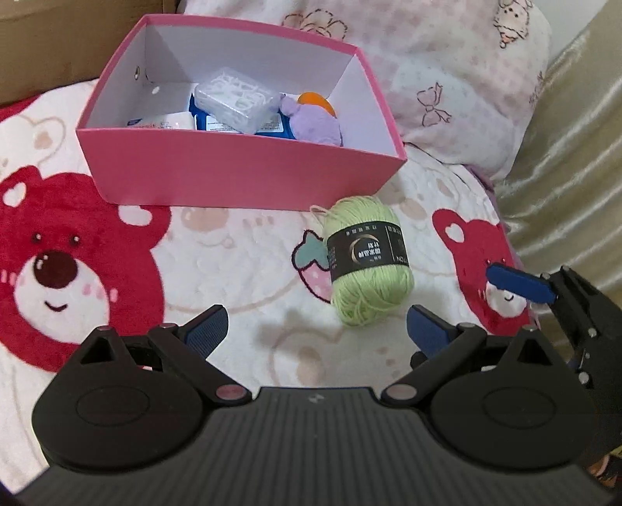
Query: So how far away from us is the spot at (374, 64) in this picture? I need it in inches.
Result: ~13.8 inches
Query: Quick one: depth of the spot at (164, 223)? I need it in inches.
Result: ~10.0 inches
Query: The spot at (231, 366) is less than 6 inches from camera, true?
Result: no
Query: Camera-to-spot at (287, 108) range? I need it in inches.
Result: ~12.2 inches
